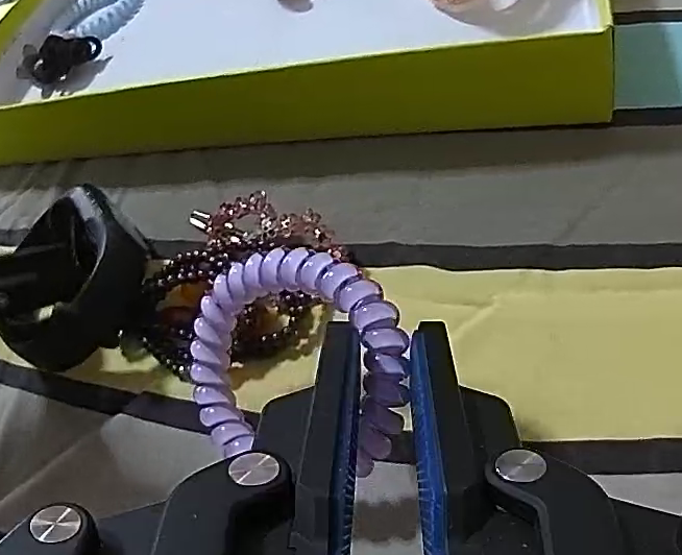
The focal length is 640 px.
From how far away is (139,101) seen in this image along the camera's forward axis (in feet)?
0.66

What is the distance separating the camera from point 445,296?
0.16 metres

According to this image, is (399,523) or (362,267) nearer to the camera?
(399,523)

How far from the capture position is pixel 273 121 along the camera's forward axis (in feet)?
0.65

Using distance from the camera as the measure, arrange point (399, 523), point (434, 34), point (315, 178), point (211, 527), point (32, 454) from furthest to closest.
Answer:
1. point (434, 34)
2. point (315, 178)
3. point (32, 454)
4. point (399, 523)
5. point (211, 527)

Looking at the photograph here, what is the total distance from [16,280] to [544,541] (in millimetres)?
146

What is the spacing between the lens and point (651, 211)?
15.3 cm

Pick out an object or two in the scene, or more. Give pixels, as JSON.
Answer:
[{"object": "purple coil hair tie", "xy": [279, 317]}]

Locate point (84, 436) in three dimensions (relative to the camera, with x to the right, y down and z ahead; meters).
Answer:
(-0.071, 0.046, 0.165)

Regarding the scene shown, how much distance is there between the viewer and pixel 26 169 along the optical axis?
9.71 inches

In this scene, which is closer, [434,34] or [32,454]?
[32,454]

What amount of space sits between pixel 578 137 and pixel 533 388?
79mm

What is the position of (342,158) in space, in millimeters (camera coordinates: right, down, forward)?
(0, -37, 197)

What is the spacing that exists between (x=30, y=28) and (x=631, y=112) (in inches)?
11.50

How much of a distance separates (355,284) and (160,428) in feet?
0.23

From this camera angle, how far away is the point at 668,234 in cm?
14.8

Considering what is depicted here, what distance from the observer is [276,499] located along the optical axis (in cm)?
7.7

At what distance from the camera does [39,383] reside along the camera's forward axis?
18.0 cm
